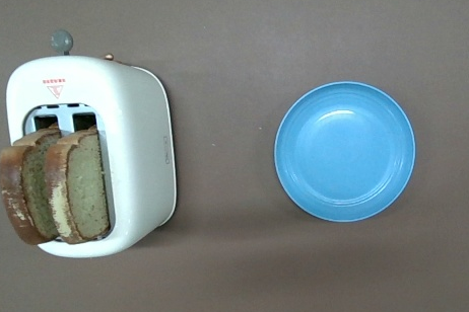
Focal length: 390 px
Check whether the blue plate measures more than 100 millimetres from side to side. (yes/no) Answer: yes
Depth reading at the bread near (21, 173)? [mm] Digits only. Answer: 354
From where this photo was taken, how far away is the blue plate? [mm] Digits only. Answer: 569
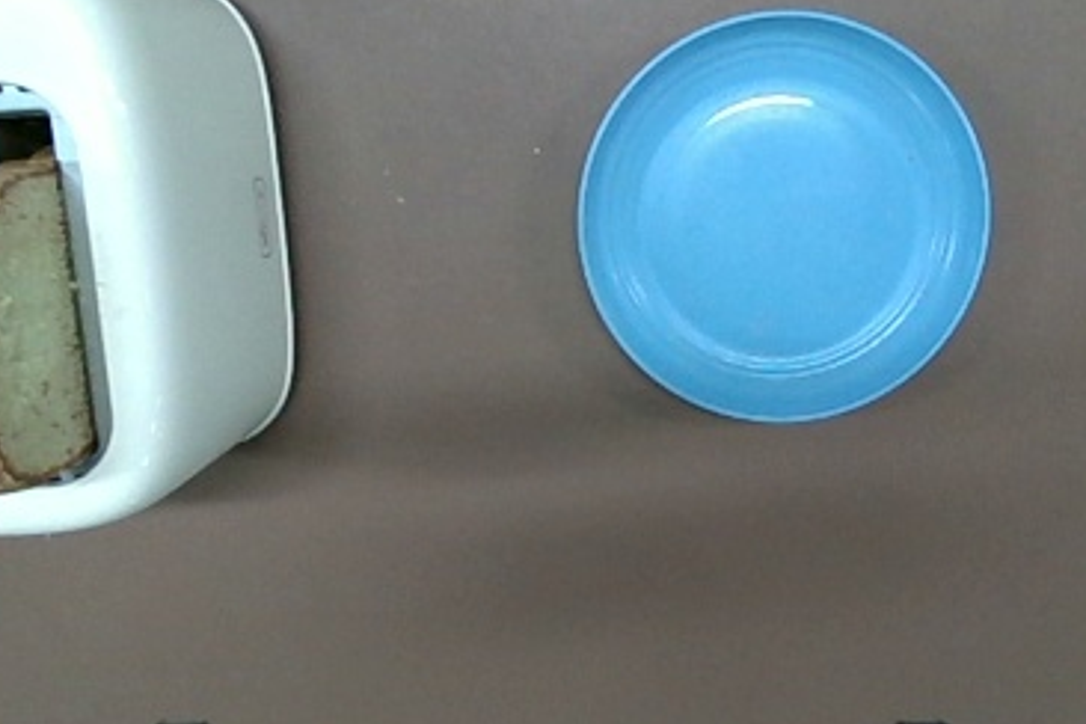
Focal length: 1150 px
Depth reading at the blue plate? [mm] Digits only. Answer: 568
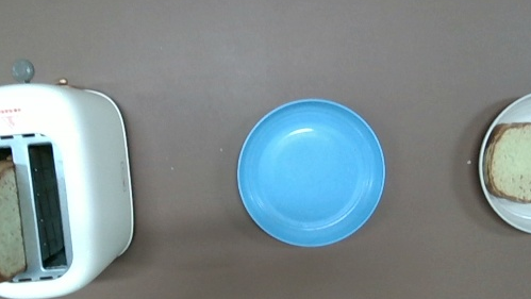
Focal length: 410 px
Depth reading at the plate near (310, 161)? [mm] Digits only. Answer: 569
